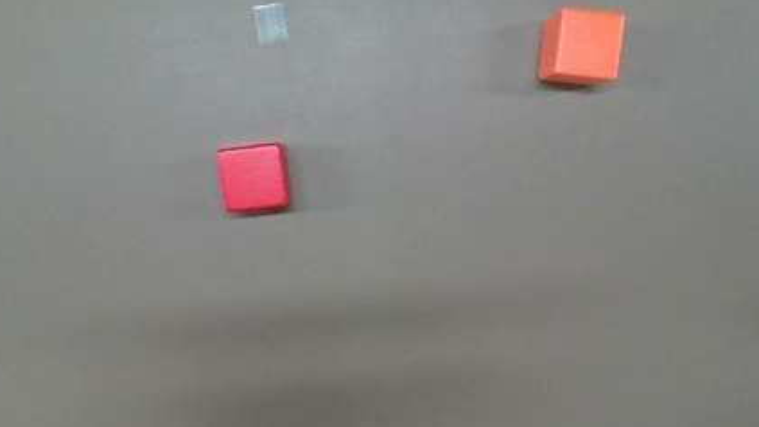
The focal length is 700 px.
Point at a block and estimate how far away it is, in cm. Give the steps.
Location: (584, 38)
Edges: (542, 42), (621, 51)
Size in the image = √((621 - 542)² + (51 - 42)²) = 80 px
Real size ≈ 5.9 cm
Distance from the camera = focal length × real size / size in the image = 700 × 5.9 / 80 = 51.6 cm
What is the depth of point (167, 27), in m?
0.563
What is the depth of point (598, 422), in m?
0.622
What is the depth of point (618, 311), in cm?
60.7
